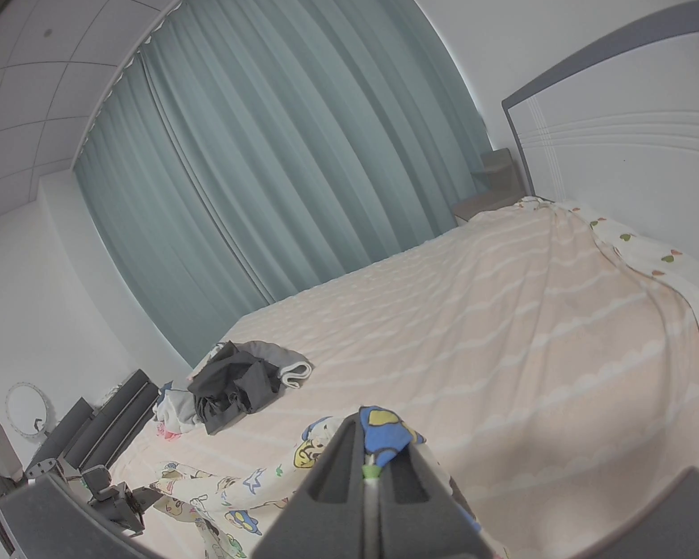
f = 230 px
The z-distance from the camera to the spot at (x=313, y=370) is 599 millimeters.
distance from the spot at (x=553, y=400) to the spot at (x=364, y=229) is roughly 1298 millimeters
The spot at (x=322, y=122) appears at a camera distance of 1160 millimeters.
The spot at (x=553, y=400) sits 172 millimeters from the camera.
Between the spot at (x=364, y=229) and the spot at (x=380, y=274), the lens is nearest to the spot at (x=380, y=274).
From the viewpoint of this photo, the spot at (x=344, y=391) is 468 millimeters away.
